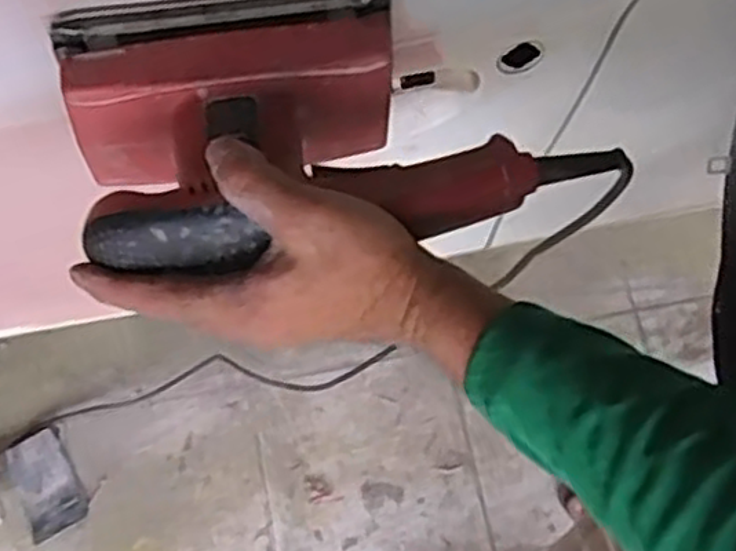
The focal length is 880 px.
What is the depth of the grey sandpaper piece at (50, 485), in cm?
124.8
